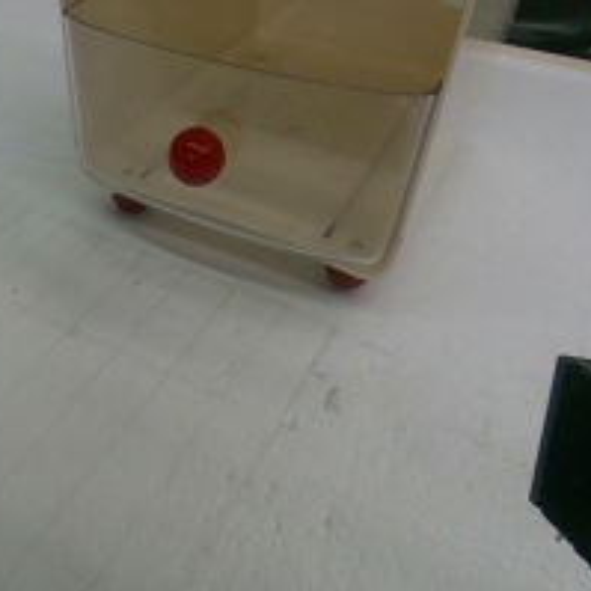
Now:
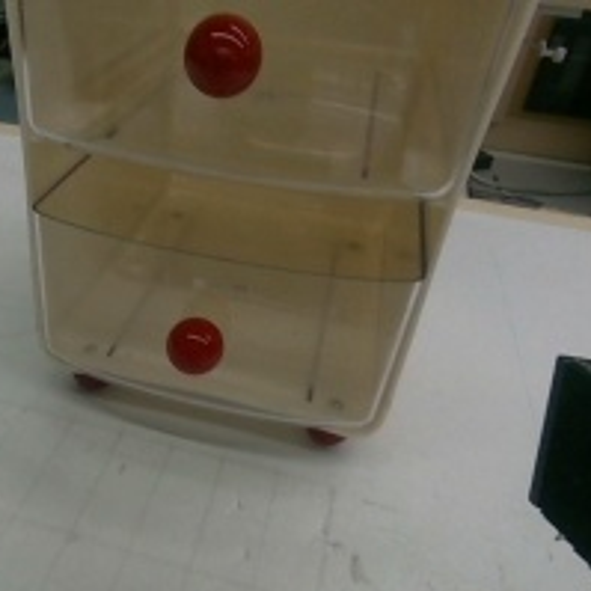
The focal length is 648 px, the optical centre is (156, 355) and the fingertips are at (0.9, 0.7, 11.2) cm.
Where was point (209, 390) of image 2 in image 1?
[220, 213]
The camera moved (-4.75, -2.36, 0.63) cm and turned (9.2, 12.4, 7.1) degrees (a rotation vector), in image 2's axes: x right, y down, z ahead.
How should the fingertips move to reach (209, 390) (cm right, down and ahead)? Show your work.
In image 1: (220, 213)
Lens distortion: small
Without the rotation = (220, 213) rotated by (-9.2, -12.4, -7.1) degrees = (68, 321)
Parallax in x = 68 - 209 = -141 px
Pixels from centre = 68 - 156 = -88 px
Depth = (focal length × move right - pixels from centre × move ahead) / parallax = (648 × (-4.75) - (-88) × 0.63) / (-141) = (-3078 - (-55.44)) / (-141) = -3022.56 / (-141) = 21.4 cm
Right of the camera = (x - centre x) × depth / focal length = (209 - 156) × 21.4 / 648 = 1.8 cm
Down from the camera = (y - centre y) × depth / focal length = (390 - 355) × 21.4 / 648 = 1.2 cm
Offset = (right, down, depth) - fingertips = (1.8, 1.2, 21.4) - (0.9, 0.7, 11.2) = (0.9, 0.5, 10.2) cm
Between the fingers? no
